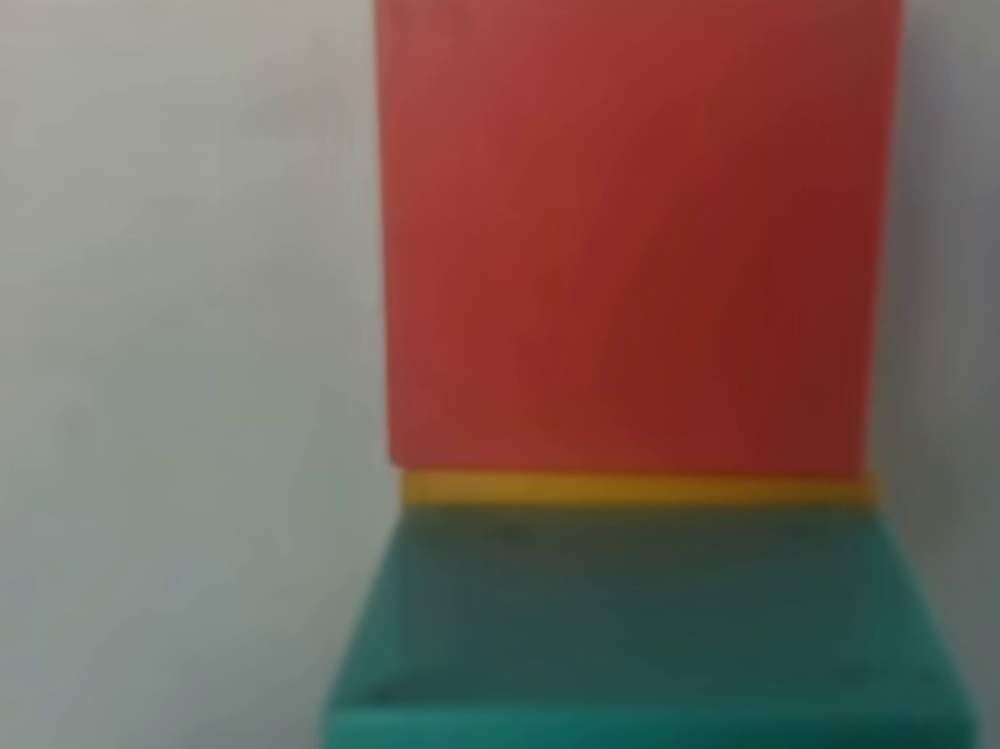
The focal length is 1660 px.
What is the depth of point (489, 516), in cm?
14.1
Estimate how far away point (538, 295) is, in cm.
13.6
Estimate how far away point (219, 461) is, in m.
0.175
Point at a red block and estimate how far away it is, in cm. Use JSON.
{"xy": [633, 148], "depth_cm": 13.2}
